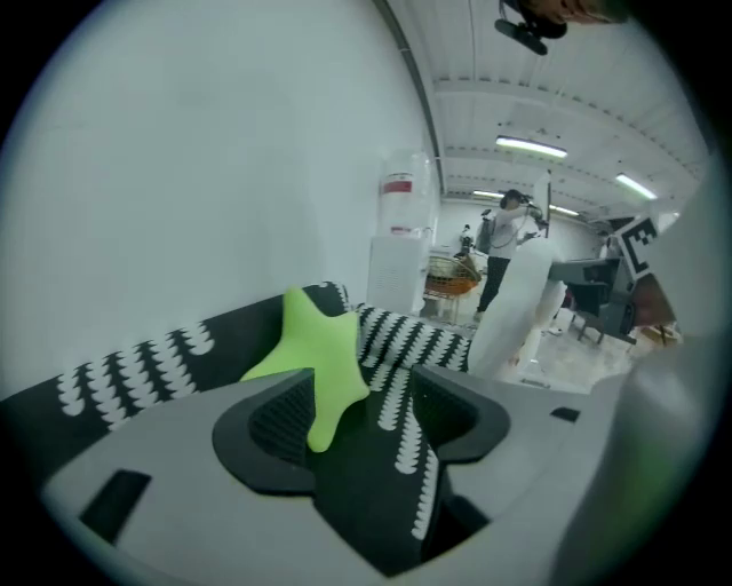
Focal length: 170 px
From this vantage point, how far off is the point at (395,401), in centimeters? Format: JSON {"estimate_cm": 43.7}
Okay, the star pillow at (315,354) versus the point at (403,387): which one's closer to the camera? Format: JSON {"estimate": "star pillow at (315,354)"}
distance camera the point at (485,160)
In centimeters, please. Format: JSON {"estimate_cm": 273.5}
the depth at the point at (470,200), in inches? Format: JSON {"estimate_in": 199.2}
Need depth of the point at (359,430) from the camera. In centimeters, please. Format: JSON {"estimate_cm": 35.2}
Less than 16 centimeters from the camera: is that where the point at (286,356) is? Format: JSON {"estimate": false}
